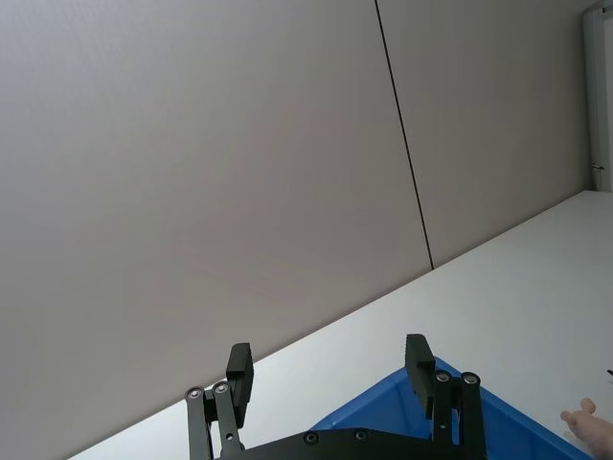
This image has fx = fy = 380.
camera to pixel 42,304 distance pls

The camera is 45.2 cm from pixel 42,304.

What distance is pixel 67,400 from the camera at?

The camera is 47.9 cm from pixel 67,400.

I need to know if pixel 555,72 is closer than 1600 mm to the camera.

Yes

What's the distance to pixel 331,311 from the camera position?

61.8 cm or so.

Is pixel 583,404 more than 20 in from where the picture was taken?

No

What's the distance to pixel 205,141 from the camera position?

Roughly 49.9 cm.

